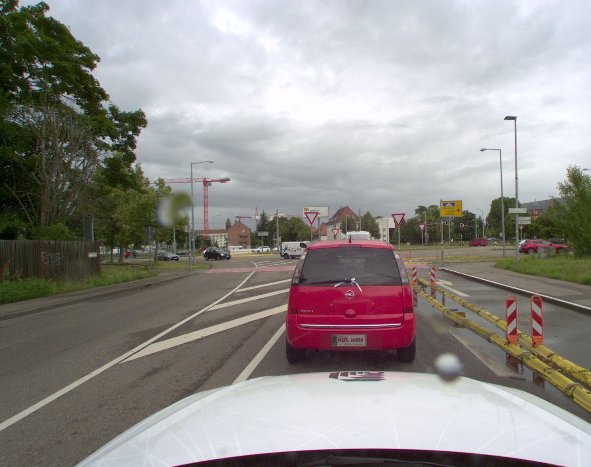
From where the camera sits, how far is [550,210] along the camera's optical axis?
20.5m

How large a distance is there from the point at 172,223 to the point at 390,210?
2507 cm

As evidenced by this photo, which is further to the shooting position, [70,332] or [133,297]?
[133,297]

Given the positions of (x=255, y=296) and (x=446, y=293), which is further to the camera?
(x=255, y=296)

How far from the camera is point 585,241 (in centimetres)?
1791

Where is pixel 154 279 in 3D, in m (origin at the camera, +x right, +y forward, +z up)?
(-7.24, 19.52, -2.46)

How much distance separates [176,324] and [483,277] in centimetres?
1145

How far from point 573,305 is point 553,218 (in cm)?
1740

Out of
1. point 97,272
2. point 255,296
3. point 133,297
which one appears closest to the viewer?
point 255,296

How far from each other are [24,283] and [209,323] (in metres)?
9.42

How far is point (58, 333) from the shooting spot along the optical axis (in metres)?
7.43

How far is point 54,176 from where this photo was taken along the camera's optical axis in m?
16.5

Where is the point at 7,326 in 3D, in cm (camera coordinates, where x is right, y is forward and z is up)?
(-649, 904, -213)

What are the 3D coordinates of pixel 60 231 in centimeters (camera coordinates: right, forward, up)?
(-929, 1562, 5)

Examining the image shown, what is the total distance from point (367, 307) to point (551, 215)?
76.8ft

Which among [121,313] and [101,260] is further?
[101,260]

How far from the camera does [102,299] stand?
13.0 meters

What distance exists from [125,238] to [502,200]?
3905cm

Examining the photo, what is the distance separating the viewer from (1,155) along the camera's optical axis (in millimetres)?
15533

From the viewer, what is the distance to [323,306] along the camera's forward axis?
404 cm

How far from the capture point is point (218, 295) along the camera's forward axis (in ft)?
38.8

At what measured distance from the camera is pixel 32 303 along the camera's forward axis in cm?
1202

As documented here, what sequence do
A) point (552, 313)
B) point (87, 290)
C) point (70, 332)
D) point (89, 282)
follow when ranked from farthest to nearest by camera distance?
point (89, 282), point (87, 290), point (70, 332), point (552, 313)
